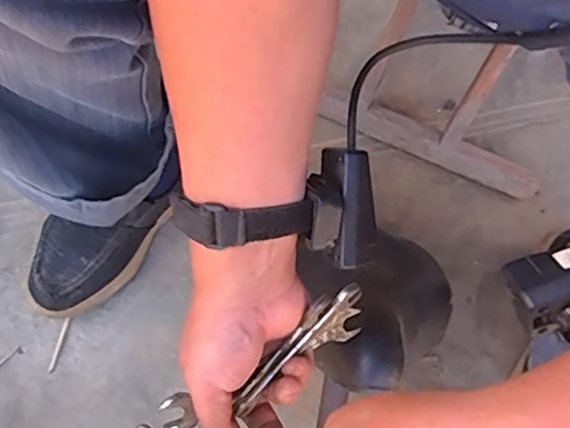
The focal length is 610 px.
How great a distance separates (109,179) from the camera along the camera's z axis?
50.6 cm

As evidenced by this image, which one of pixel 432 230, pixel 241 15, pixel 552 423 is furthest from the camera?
pixel 432 230

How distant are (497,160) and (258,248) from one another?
0.446 meters

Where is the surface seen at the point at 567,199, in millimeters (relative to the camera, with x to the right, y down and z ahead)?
(323, -16, 740)

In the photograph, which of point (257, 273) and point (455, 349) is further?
point (455, 349)

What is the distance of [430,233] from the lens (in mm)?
703

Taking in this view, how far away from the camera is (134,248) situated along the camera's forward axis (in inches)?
25.20

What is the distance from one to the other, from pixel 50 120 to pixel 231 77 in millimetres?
221

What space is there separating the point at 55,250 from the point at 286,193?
1.180 ft

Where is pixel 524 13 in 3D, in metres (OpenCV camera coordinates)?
(0.112, -0.094, 0.302)

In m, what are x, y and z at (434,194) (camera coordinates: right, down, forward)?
(0.168, -0.022, 0.716)

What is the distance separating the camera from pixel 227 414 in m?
0.383

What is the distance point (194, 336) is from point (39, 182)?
174mm

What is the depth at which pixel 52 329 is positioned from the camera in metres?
0.635

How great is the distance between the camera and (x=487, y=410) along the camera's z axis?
242 millimetres

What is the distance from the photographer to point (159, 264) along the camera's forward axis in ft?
2.200

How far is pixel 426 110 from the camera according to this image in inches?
29.62

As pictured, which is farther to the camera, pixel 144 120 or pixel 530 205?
pixel 530 205

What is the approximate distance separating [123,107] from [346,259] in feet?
0.673

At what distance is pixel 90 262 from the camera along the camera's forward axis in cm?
60.6

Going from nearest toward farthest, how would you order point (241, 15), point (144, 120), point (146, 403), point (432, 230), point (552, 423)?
point (552, 423), point (241, 15), point (144, 120), point (146, 403), point (432, 230)

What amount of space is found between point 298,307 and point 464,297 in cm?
35.6

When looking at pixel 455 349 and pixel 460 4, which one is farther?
pixel 455 349
